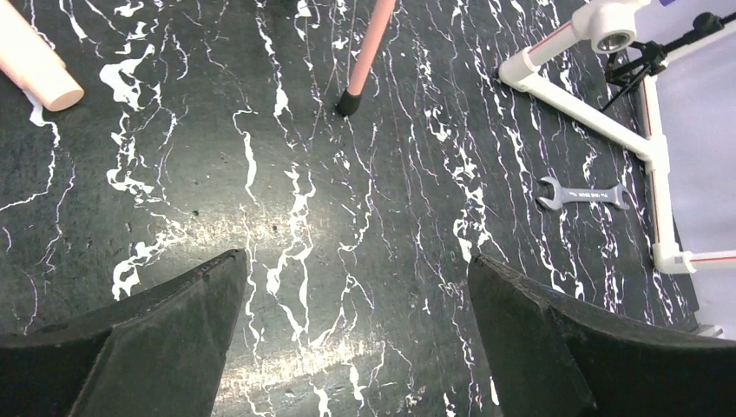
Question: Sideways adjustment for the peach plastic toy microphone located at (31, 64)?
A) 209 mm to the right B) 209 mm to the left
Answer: B

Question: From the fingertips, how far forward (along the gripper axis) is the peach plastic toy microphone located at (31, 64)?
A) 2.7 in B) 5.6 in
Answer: B

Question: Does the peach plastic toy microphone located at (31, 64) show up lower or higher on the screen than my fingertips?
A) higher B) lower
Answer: A

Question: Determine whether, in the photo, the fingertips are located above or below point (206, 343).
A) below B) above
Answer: B

